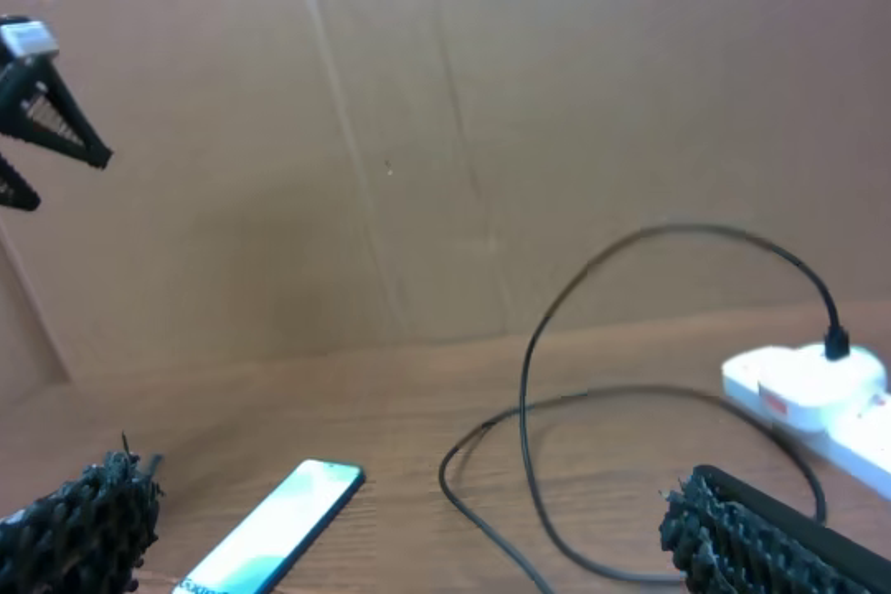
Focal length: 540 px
Prompt: Question for the scene: gripper goes 0.5 meters ahead in its facing direction — is the white power strip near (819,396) still beyond it?
A) Yes B) No
Response: B) No

Prompt: Am I, at my fingertips, closer than 0.9 meters to the phone?
A) Yes B) No
Response: A) Yes

Prompt: Looking at the image, how far left or right of the fingertips is the white power strip?
A) 0.249 meters left B) 0.249 meters right
Response: B) 0.249 meters right

